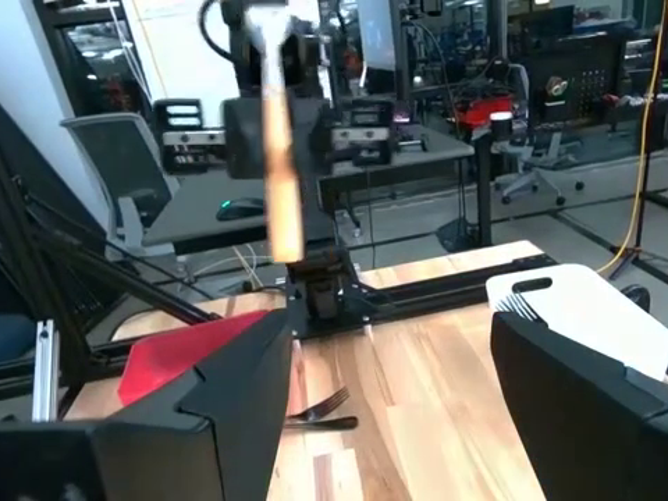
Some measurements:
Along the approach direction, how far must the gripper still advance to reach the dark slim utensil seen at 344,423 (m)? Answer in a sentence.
The dark slim utensil seen at 344,423 lies ahead of the gripper tips, along the gripper axis, by 0.313 m.
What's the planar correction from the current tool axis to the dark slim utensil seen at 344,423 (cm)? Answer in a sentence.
The in-plane displacement from the gripper axis to the dark slim utensil seen at 344,423 amounts to 3.0 cm left and 30.9 cm down.
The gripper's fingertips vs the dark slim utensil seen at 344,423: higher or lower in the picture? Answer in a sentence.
In the picture, the gripper's fingertips appear higher than the dark slim utensil seen at 344,423.
